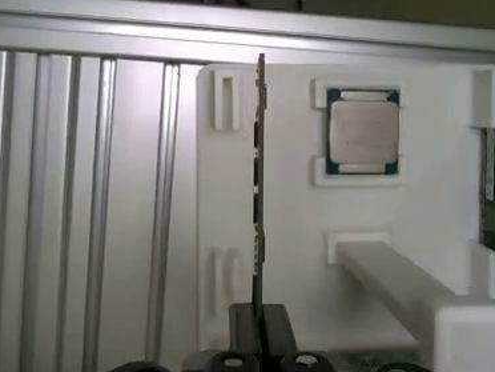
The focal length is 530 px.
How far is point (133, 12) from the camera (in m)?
0.33
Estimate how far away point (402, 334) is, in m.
0.33
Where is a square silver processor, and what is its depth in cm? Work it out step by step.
Pixel: (363, 116)
Opposite edges: (363, 91), (363, 173)
Apparent size = 173 - 91 = 82 px
Physical size ≈ 5.0 cm
Distance from the camera = focal length * physical size / apparent size = 530 * 5.0 / 82 = 32.3 cm
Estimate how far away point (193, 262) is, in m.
0.33
